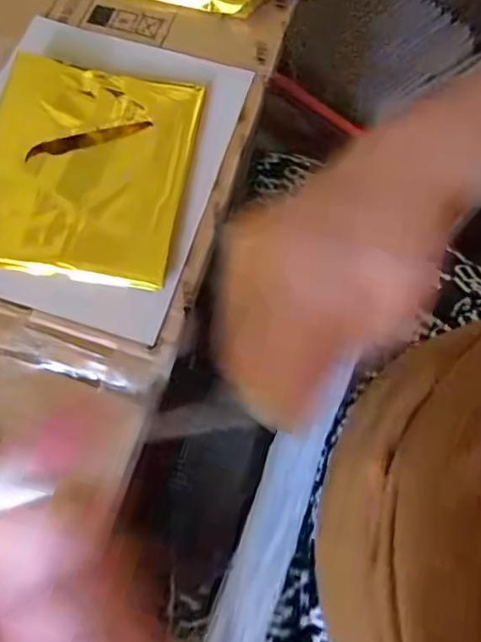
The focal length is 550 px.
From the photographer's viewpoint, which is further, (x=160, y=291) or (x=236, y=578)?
(x=236, y=578)

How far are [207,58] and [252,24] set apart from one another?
46mm

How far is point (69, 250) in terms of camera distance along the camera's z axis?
1.007ft

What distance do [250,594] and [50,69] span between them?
0.405 metres

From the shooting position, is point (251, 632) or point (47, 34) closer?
point (47, 34)

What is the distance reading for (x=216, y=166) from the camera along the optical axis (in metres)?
0.329

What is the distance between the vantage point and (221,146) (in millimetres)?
333

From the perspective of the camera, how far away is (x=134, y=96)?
0.329 m

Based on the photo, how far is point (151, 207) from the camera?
31.5cm

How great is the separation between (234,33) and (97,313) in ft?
0.719

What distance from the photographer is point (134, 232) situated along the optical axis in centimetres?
31.2

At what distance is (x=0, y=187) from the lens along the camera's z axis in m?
0.308

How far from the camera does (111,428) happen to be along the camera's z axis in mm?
291

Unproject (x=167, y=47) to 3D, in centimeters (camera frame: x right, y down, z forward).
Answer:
(-5.2, -19.2, 35.2)

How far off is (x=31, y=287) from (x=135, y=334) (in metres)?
0.064

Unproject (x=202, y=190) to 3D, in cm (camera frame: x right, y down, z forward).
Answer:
(-2.3, -8.0, 32.4)

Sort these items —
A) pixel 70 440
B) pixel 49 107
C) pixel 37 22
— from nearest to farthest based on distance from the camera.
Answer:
pixel 70 440, pixel 49 107, pixel 37 22

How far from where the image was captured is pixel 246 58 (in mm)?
353

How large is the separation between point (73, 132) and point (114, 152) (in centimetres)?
2.9

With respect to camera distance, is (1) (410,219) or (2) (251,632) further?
(2) (251,632)

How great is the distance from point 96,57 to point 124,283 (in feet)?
0.532

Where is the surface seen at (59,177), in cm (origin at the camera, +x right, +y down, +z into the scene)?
(-10.7, -8.5, 31.1)

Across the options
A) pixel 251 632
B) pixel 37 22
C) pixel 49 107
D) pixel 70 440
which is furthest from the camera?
pixel 251 632
